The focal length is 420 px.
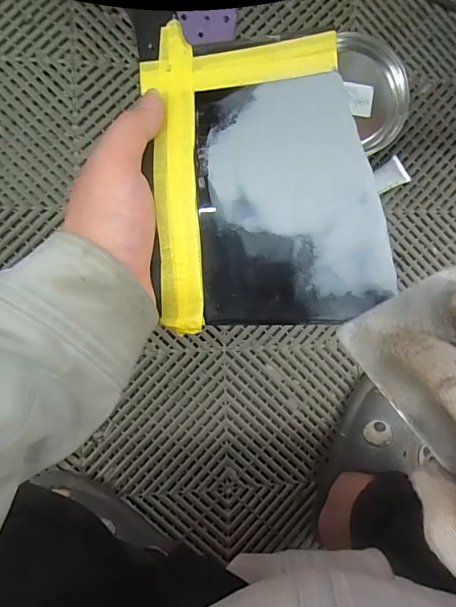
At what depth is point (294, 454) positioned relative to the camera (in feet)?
2.00

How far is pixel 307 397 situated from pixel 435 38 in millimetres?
555

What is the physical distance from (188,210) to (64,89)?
40.9cm

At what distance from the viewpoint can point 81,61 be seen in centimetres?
54.4

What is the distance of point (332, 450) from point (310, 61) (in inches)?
20.76

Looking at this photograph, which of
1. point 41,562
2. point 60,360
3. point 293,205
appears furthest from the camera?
point 41,562

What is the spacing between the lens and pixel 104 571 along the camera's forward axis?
294 millimetres

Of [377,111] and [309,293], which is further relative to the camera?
[377,111]

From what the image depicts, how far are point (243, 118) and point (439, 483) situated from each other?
0.725ft

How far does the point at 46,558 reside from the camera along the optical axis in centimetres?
26.8

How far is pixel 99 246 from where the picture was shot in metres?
0.21

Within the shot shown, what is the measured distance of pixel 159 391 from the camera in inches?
22.80

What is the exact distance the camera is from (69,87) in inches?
21.19

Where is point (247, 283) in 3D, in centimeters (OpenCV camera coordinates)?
(1.1, -1.2, 24.6)

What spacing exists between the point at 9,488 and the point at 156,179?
0.18 m

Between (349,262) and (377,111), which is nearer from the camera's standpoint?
(349,262)

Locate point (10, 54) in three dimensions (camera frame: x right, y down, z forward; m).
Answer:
(-0.266, -0.306, 0.519)

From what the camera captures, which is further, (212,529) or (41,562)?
(212,529)

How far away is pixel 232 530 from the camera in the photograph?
589mm

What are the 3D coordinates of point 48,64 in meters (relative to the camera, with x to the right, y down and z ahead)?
(-0.225, -0.300, 0.531)

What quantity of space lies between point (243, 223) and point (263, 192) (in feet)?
0.07

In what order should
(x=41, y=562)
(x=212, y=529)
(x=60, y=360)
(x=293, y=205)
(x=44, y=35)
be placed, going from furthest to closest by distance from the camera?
(x=212, y=529) > (x=44, y=35) > (x=41, y=562) > (x=293, y=205) > (x=60, y=360)

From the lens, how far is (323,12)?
582 mm
